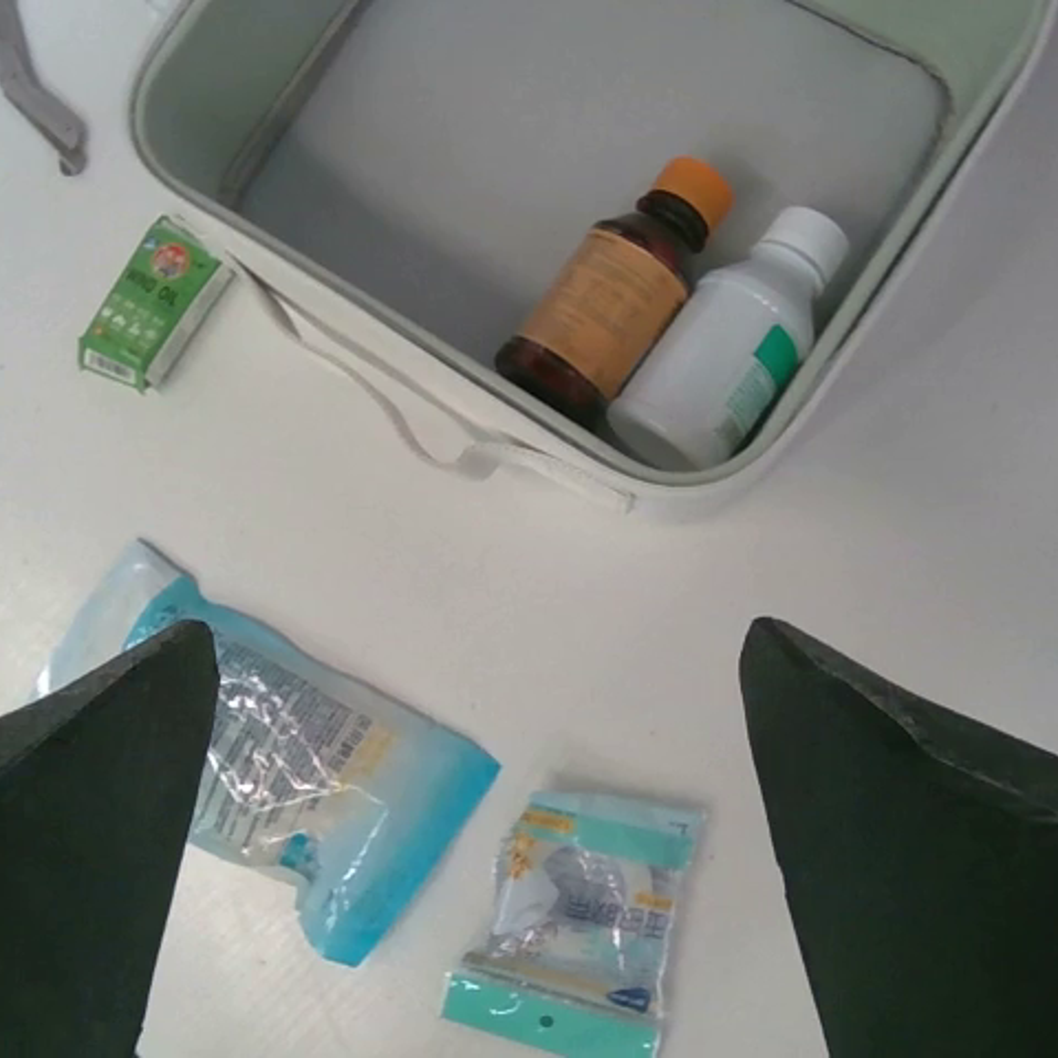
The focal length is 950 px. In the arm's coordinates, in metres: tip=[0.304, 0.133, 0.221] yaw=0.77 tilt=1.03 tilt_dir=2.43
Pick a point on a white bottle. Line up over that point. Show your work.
White bottle: at (730, 351)
Where the gripper would land: (560, 649)
Gap right in the picture ≈ 0.061 m
Gap up in the picture ≈ 0.099 m
Picture right, in the arm's axes = (cos(yaw), sin(yaw)) = (cos(0.77), sin(0.77)) = (0.718, 0.696)
Picture up, in the arm's axes = (-sin(yaw), cos(yaw)) = (-0.696, 0.718)
Move = gap right * picture right + gap up * picture up = 0.061 * (0.718, 0.696) + 0.099 * (-0.696, 0.718) = (-0.025, 0.114) m
Goal = tip + move = (0.304, 0.133) + (-0.025, 0.114) = (0.279, 0.247) m
Distance to move = sqrt((-0.025)^2 + 0.114^2) = 0.117 m
Lined up to begin with (within 0.02 m)? 0.117 >= 0.02, so no
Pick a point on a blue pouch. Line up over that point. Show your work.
Blue pouch: at (347, 783)
Where the gripper would land: (560, 649)
Gap right in the picture ≈ -0.078 m
Gap up in the picture ≈ -0.049 m
Picture right, in the arm's axes = (cos(yaw), sin(yaw)) = (cos(0.77), sin(0.77)) = (0.718, 0.696)
Picture up, in the arm's axes = (-sin(yaw), cos(yaw)) = (-0.696, 0.718)
Move = gap right * picture right + gap up * picture up = -0.078 * (0.718, 0.696) + (-0.049) * (-0.696, 0.718) = (-0.022, -0.089) m
Goal = tip + move = (0.304, 0.133) + (-0.022, -0.089) = (0.282, 0.044) m
Distance to move = sqrt((-0.022)^2 + (-0.089)^2) = 0.092 m
Lined up to begin with (within 0.02 m)? 0.092 >= 0.02, so no
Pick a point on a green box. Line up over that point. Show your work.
Green box: at (173, 281)
Where the gripper would land: (560, 649)
Gap right in the picture ≈ -0.153 m
Gap up in the picture ≈ 0.147 m
Picture right, in the arm's axes = (cos(yaw), sin(yaw)) = (cos(0.77), sin(0.77)) = (0.718, 0.696)
Picture up, in the arm's axes = (-sin(yaw), cos(yaw)) = (-0.696, 0.718)
Move = gap right * picture right + gap up * picture up = -0.153 * (0.718, 0.696) + 0.147 * (-0.696, 0.718) = (-0.212, -0.001) m
Goal = tip + move = (0.304, 0.133) + (-0.212, -0.001) = (0.092, 0.132) m
Distance to move = sqrt((-0.212)^2 + (-0.001)^2) = 0.212 m
Lined up to begin with (within 0.02 m)? 0.212 >= 0.02, so no
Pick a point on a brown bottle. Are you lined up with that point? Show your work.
Brown bottle: at (580, 342)
Where the gripper would land: (560, 649)
Gap right in the picture ≈ 0.011 m
Gap up in the picture ≈ 0.103 m
Picture right, in the arm's axes = (cos(yaw), sin(yaw)) = (cos(0.77), sin(0.77)) = (0.718, 0.696)
Picture up, in the arm's axes = (-sin(yaw), cos(yaw)) = (-0.696, 0.718)
Move = gap right * picture right + gap up * picture up = 0.011 * (0.718, 0.696) + 0.103 * (-0.696, 0.718) = (-0.064, 0.082) m
Goal = tip + move = (0.304, 0.133) + (-0.064, 0.082) = (0.240, 0.215) m
Distance to move = sqrt((-0.064)^2 + 0.082^2) = 0.104 m
Lined up (within 0.02 m)? 0.104 >= 0.02, so no
